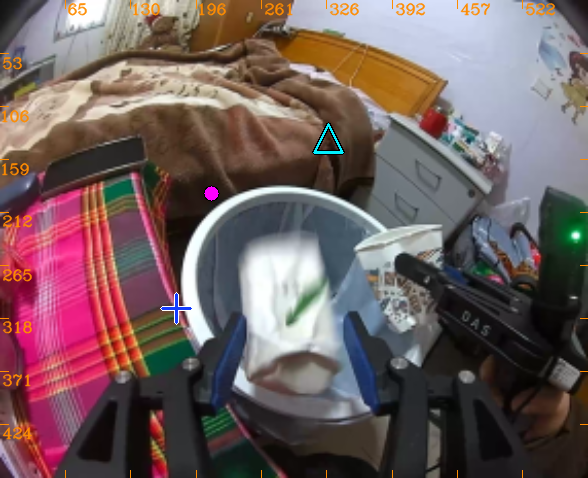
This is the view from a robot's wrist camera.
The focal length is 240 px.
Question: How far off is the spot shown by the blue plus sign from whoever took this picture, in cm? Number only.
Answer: 15.4

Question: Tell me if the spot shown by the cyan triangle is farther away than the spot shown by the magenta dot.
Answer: Yes.

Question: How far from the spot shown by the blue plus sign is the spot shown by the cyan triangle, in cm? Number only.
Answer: 62.7

